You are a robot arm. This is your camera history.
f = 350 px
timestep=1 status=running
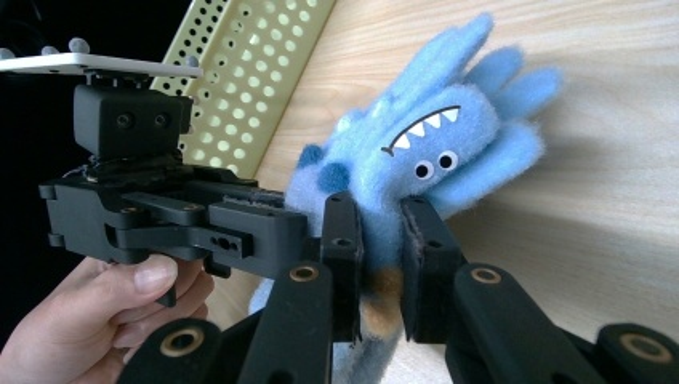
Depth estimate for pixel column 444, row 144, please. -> 86 mm.
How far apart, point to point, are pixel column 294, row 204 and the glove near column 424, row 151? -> 51 mm.
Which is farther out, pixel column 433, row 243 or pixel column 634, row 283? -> Pixel column 634, row 283.
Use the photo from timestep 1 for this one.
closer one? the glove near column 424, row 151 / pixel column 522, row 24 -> The glove near column 424, row 151.
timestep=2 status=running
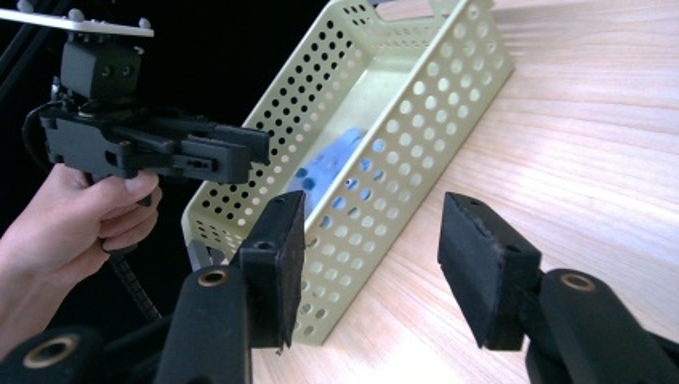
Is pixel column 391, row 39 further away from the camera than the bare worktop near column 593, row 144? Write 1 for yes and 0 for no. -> 1
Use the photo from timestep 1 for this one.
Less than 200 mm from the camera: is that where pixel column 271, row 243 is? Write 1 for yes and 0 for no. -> 1
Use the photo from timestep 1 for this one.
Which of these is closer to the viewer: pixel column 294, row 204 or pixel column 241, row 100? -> Pixel column 294, row 204.
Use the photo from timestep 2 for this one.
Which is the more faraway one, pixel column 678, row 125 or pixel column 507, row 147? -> Pixel column 507, row 147.
